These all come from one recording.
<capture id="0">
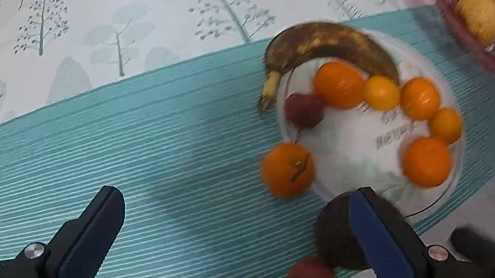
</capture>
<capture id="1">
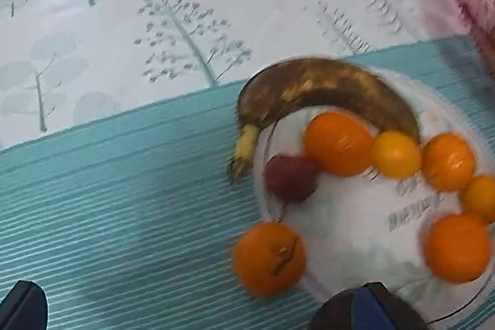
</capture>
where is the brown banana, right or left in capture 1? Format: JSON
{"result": "right"}
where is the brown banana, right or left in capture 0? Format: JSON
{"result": "right"}
